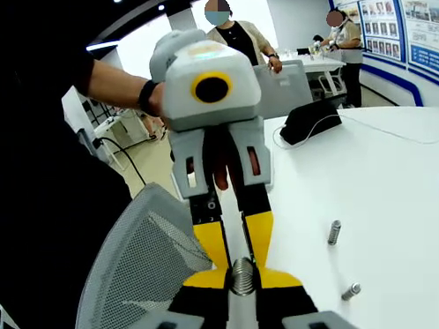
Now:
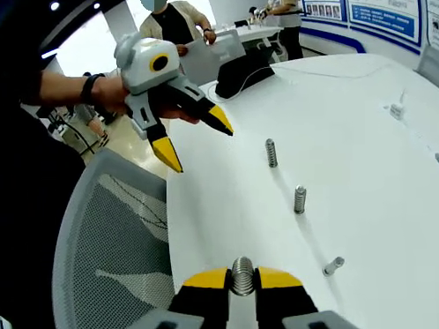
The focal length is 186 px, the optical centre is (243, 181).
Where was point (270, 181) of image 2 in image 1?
[324, 259]
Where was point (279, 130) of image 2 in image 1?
[342, 199]
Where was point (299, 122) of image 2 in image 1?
[363, 192]
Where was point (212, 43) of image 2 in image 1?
[278, 72]
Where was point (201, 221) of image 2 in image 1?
hidden
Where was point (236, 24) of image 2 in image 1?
[299, 51]
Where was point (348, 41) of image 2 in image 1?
[406, 83]
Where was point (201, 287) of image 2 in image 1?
on the gripper
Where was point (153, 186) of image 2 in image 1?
hidden
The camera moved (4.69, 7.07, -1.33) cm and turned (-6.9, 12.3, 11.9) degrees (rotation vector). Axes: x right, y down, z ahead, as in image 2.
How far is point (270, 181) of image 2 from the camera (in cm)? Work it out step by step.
Same point in image 1: (324, 259)
Lens distortion: too large to triangulate
Depth by eye ≈ 31.4 cm
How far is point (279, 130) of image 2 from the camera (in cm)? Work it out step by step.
Same point in image 1: (342, 199)
Lens distortion: too large to triangulate
Depth by eye ≈ 39.3 cm
